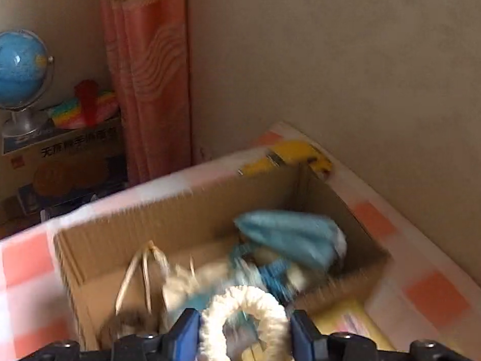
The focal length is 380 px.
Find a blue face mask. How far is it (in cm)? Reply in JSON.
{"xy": [311, 240], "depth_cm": 29.7}
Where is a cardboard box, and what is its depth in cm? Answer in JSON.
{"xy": [56, 166], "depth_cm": 89.8}
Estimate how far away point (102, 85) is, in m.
1.044
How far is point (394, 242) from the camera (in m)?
0.369
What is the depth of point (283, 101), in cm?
54.1
